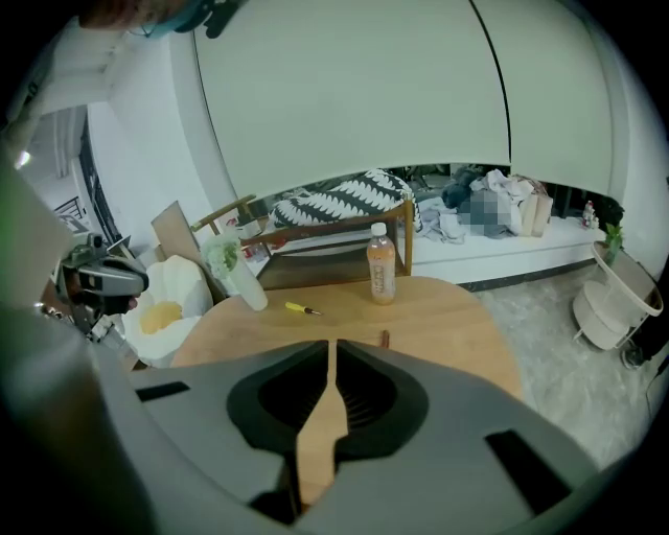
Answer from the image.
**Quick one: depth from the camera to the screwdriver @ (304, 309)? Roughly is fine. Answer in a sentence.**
From the viewpoint of this photo, the screwdriver @ (304, 309) is 46 centimetres away.

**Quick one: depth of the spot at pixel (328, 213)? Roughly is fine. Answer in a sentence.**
From the viewpoint of this photo, the spot at pixel (328, 213) is 38 centimetres away.

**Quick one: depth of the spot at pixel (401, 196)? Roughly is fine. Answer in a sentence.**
From the viewpoint of this photo, the spot at pixel (401, 196) is 39 centimetres away.

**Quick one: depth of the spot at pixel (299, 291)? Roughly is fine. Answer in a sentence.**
From the viewpoint of this photo, the spot at pixel (299, 291) is 56 centimetres away.

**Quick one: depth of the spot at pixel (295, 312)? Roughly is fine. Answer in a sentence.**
From the viewpoint of this photo, the spot at pixel (295, 312) is 47 centimetres away.

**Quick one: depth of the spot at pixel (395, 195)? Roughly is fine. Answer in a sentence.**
From the viewpoint of this photo, the spot at pixel (395, 195) is 37 centimetres away.

